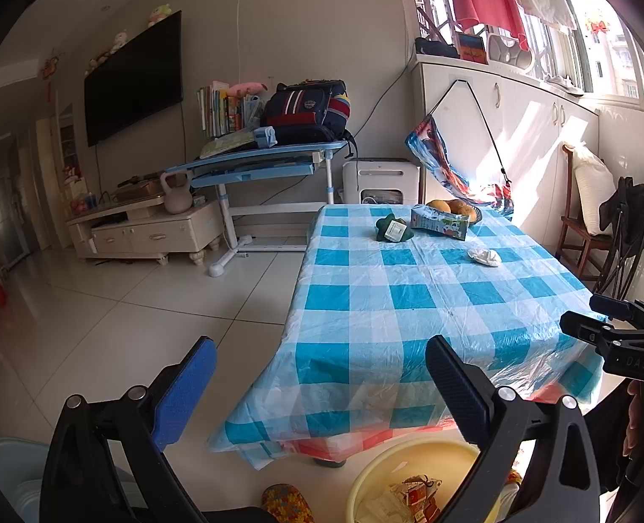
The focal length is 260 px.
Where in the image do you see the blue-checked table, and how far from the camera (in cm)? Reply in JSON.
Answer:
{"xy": [406, 311], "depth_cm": 30.5}

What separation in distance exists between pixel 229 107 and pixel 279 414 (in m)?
1.418

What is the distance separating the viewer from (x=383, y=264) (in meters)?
0.412

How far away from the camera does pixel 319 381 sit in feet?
0.868

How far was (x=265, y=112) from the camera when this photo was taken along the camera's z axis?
3.049ft

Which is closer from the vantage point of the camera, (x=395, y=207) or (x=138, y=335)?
(x=395, y=207)

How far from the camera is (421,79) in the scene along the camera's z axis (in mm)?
894

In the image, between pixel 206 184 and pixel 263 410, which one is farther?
pixel 206 184

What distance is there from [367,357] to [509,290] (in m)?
0.248

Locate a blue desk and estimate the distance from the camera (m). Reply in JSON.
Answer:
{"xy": [258, 164], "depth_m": 1.019}

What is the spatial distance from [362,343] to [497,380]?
192mm

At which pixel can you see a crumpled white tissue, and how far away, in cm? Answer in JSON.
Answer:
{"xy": [485, 256], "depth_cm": 38.5}

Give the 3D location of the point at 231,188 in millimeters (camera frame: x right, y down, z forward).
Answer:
(-558, -452, 1504)

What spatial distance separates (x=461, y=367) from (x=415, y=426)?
30.7 cm

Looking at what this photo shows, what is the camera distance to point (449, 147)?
0.998 metres

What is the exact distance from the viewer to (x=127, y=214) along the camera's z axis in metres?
1.365

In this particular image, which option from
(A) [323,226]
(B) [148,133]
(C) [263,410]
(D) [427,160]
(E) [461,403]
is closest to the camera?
(E) [461,403]

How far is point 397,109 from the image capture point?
1.170 m

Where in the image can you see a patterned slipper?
[288,508]

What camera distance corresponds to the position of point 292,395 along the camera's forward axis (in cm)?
27.1

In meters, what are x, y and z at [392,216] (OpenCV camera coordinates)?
(0.141, -0.089, 0.499)

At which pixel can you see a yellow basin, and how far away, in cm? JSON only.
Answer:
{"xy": [365, 472], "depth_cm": 26.5}
